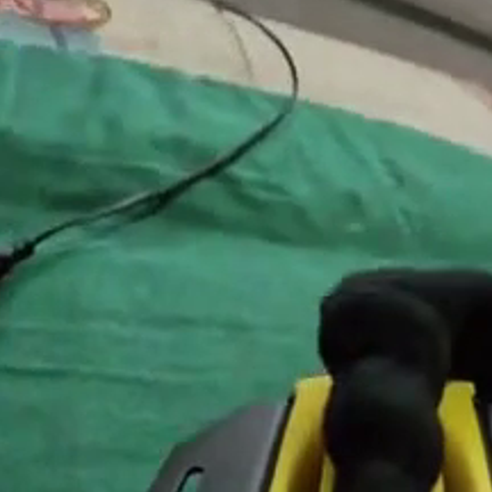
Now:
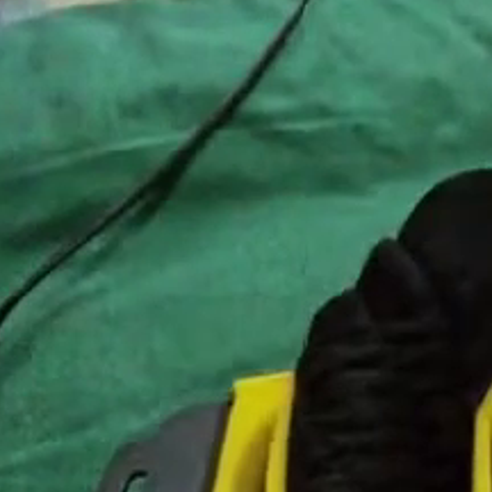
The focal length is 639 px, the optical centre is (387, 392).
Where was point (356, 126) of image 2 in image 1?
[295, 205]
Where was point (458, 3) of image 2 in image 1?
[385, 146]
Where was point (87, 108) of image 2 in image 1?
[126, 133]
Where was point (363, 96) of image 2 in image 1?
[305, 188]
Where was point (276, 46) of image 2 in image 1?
[258, 136]
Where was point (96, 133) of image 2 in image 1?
[128, 150]
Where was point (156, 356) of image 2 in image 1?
[134, 297]
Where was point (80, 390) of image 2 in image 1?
[80, 300]
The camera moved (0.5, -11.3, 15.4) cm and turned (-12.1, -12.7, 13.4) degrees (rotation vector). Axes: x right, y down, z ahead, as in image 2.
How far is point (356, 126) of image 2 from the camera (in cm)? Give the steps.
In image 1: (295, 205)
Lens distortion: too large to triangulate
Depth: about 38.8 cm
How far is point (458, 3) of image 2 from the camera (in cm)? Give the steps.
In image 1: (385, 146)
Lens distortion: too large to triangulate
Depth: about 46.5 cm
